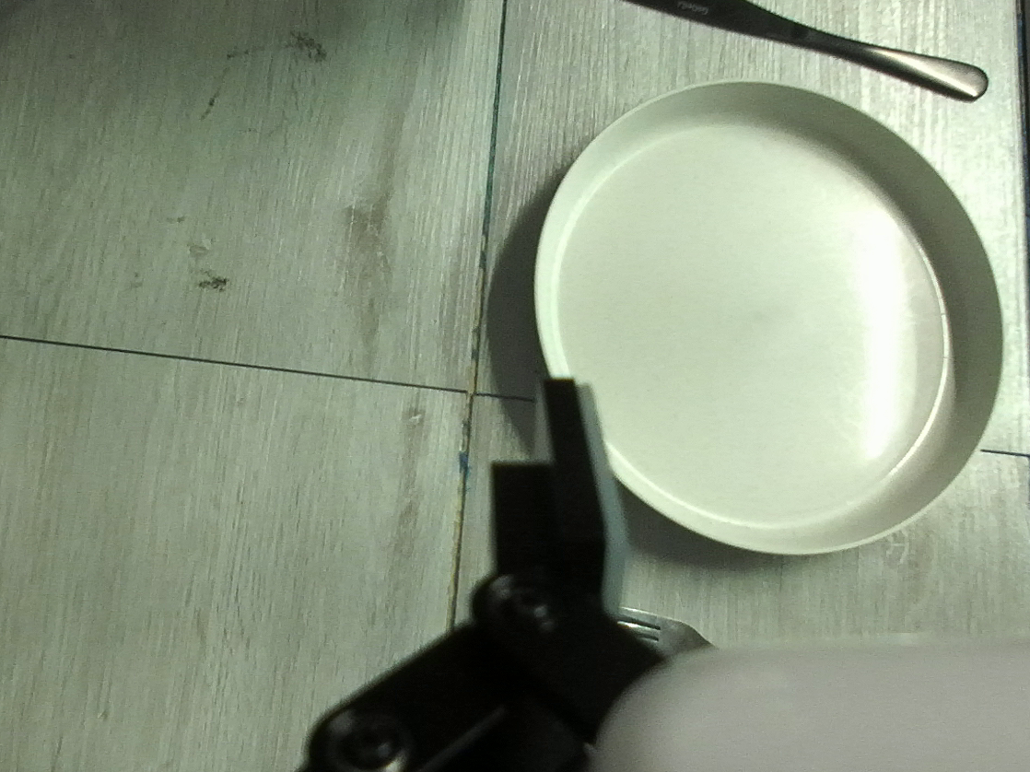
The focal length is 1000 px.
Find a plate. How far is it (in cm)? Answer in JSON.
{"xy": [767, 291], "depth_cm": 52.8}
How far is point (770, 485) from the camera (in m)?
0.504
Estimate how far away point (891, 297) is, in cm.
53.8
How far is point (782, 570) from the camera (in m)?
0.498
